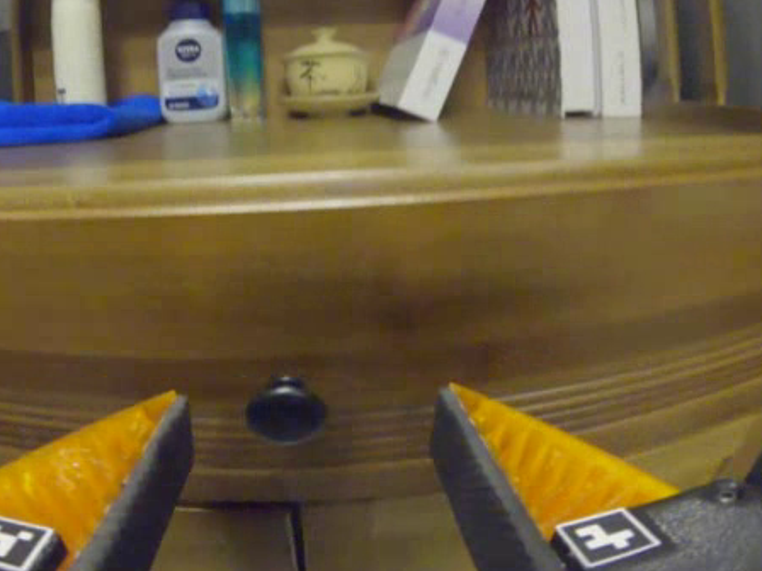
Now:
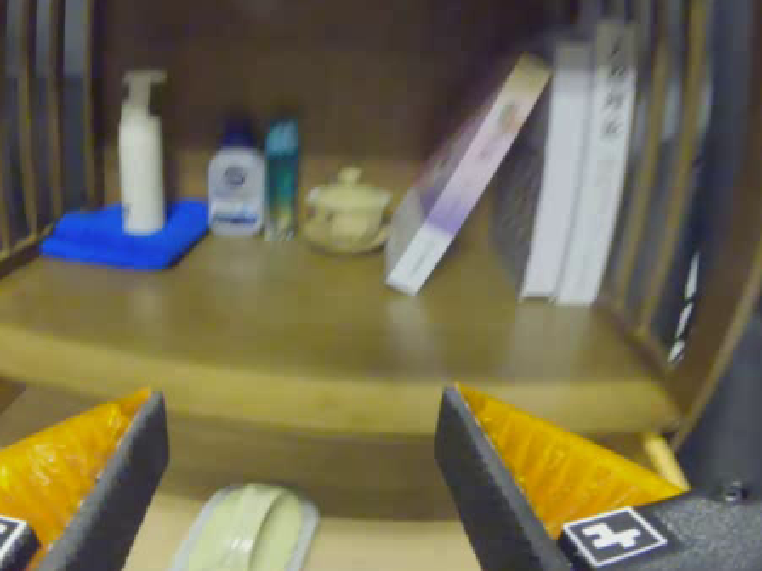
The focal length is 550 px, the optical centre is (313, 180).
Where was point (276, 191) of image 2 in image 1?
[238, 66]
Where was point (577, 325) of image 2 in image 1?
[642, 125]
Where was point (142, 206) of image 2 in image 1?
[77, 75]
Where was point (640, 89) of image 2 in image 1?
out of view
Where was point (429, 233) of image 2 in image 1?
[437, 43]
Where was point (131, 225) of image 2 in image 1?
[65, 98]
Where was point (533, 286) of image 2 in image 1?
[571, 99]
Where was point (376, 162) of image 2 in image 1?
[351, 24]
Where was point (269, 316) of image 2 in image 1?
[259, 143]
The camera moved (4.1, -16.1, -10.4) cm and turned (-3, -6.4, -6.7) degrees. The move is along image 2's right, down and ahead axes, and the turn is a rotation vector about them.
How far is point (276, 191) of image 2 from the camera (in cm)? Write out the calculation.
Match in image 1: (238, 66)
Lens distortion: too large to triangulate
Estimated depth ≈ 58.6 cm
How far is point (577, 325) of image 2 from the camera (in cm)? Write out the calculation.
Match in image 1: (642, 125)
Lens distortion: too large to triangulate
Estimated depth ≈ 38.5 cm
